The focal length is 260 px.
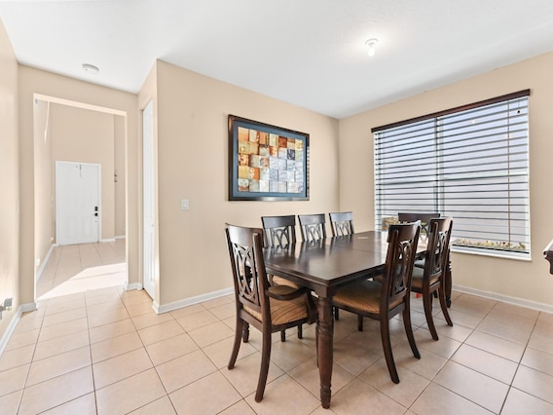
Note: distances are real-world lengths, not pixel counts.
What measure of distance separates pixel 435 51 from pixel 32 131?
4250 mm

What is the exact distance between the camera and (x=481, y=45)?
7.83 ft

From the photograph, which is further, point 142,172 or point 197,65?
point 142,172

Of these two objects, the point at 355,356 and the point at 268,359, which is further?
the point at 355,356

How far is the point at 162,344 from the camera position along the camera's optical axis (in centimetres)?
212

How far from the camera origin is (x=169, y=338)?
2210 mm

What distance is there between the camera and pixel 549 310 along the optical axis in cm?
249

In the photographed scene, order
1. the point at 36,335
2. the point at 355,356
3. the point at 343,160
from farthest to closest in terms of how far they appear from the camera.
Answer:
the point at 343,160
the point at 36,335
the point at 355,356

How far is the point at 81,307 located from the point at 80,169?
17.6 feet

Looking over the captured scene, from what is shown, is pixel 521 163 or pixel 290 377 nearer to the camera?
pixel 290 377

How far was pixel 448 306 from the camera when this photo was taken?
2.69m

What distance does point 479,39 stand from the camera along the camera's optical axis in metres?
2.30

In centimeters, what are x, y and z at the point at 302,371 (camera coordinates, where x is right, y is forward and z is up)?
(18, 175, -112)

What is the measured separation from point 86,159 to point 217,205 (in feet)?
19.3

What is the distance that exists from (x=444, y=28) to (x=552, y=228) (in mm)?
2213

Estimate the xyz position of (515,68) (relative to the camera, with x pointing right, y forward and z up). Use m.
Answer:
(2.57, 2.68, 1.49)

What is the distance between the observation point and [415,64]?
2.74 m

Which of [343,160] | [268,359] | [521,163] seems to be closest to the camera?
[268,359]

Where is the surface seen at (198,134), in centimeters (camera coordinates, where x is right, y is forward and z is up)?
(-90, 297, 84)

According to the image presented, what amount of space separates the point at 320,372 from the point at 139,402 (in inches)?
42.1

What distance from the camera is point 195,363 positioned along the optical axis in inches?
73.1

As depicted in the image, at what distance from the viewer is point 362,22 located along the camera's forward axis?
6.90ft

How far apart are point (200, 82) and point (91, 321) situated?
2764 millimetres
